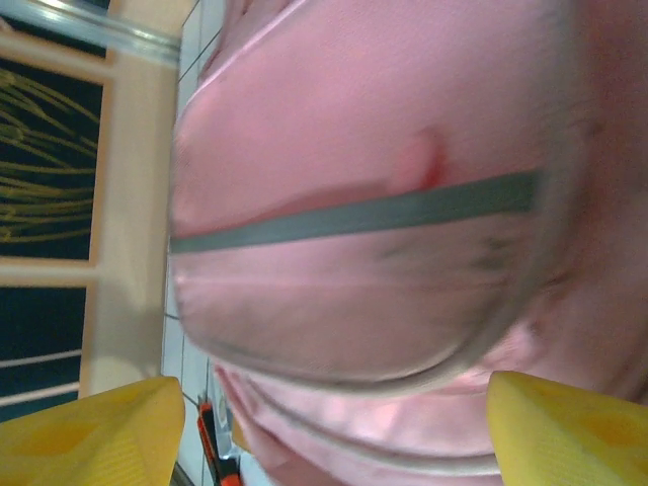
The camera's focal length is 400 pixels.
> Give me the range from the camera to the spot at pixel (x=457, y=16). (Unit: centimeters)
Around 12.0 cm
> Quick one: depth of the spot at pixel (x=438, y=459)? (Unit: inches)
Around 5.2 in
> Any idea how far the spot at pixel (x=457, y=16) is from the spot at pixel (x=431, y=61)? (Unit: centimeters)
Around 1.4 cm
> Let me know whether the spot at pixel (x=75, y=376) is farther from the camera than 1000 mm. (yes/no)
No
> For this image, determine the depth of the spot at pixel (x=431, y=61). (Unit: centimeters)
Around 12.4 cm
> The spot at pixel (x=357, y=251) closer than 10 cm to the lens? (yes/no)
No
